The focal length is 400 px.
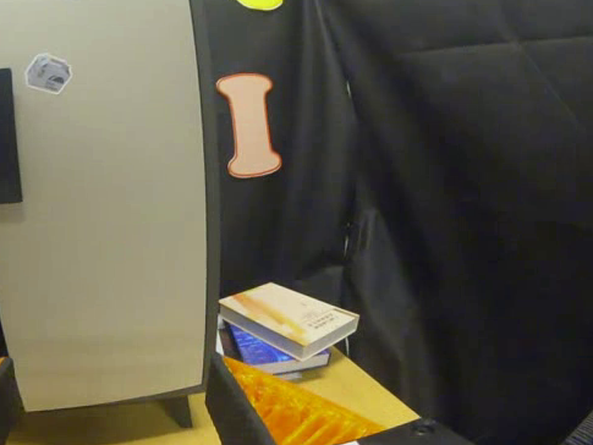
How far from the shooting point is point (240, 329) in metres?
0.809

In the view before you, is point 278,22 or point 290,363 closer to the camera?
point 290,363

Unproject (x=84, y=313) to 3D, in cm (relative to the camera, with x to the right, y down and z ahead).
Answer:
(-21.7, 11.6, 36.2)

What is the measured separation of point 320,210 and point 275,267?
0.742ft

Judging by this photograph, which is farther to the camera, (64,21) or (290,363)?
(290,363)

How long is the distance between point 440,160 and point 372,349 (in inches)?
24.91

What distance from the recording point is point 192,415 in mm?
588

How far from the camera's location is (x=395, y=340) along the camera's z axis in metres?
1.092

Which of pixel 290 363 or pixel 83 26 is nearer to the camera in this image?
pixel 83 26

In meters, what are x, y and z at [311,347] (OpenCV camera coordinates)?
(0.045, 0.256, 0.701)

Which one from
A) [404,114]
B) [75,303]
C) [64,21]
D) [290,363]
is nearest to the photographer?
[64,21]

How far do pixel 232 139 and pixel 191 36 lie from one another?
0.630 meters

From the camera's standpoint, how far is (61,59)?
0.284m

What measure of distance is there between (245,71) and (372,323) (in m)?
0.888

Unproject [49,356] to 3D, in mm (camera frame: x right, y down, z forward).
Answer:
(-258, 181, 350)

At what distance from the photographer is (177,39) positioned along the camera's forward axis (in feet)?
1.178

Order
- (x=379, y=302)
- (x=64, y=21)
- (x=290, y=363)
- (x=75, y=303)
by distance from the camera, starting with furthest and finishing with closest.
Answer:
(x=379, y=302) → (x=290, y=363) → (x=75, y=303) → (x=64, y=21)

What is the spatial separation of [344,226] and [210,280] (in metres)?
0.788

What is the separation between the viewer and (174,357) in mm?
448

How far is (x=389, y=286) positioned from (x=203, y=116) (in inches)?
35.19

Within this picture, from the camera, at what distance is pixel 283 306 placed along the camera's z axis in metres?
0.835

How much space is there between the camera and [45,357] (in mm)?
348

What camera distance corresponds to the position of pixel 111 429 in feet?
1.668
